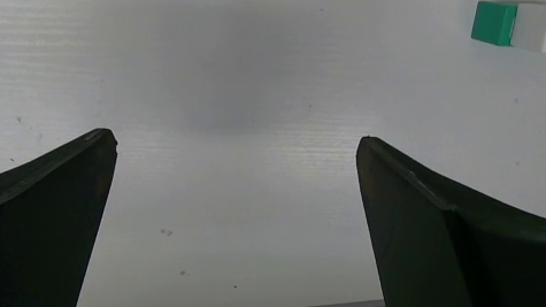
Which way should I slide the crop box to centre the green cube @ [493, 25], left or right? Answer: Right.
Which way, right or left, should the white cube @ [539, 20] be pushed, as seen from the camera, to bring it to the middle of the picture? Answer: Left.
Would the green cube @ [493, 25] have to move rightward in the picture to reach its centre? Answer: No.
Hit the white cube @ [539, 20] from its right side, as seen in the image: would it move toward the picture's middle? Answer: Yes.
